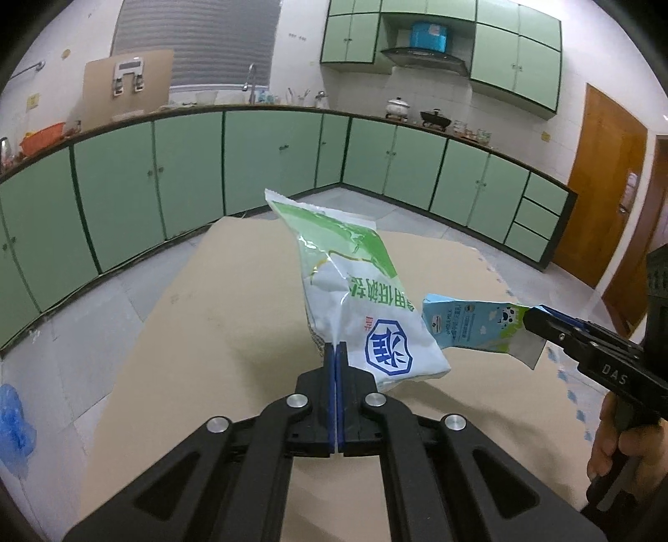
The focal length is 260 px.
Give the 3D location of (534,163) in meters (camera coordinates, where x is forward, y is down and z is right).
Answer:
(1.676, -1.151, 1.902)

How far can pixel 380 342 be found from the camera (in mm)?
145

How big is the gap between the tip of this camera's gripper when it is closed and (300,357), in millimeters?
126

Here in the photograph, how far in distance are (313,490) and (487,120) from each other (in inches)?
109.71

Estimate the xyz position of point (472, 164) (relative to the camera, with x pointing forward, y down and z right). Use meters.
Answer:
(1.667, -0.958, 1.103)

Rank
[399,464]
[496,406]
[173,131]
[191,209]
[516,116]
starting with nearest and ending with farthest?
[399,464], [496,406], [173,131], [191,209], [516,116]

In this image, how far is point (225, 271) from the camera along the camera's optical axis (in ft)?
1.116

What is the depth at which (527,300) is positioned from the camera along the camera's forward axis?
1.300 meters

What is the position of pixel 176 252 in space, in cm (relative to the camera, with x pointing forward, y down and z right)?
(122.0, -17.1, -88.4)

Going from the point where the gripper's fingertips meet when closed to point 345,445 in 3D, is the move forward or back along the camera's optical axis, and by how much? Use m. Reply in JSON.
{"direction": "back", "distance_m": 0.063}

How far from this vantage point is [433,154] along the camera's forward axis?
1820 millimetres

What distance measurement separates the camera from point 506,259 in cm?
172.8

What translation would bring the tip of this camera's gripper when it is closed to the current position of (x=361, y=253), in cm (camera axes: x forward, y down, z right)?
(3.0, -5.4, 1.7)

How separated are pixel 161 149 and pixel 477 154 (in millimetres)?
2136

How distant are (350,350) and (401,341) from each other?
0.126 ft

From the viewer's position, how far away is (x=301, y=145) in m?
1.743

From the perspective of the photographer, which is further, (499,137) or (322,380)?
(499,137)

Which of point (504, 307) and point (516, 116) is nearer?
point (504, 307)

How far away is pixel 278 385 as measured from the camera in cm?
21.6

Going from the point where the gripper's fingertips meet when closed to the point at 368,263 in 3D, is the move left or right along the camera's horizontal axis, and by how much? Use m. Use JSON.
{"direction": "right", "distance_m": 0.021}

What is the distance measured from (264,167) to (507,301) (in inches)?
65.01

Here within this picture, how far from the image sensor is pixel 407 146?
6.257 ft

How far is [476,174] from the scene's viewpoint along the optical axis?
1689mm

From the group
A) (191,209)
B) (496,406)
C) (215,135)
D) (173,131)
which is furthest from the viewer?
(191,209)

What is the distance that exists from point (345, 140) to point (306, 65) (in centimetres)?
96.2

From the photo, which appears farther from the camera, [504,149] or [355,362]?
[504,149]

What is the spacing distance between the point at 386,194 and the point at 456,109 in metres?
1.206
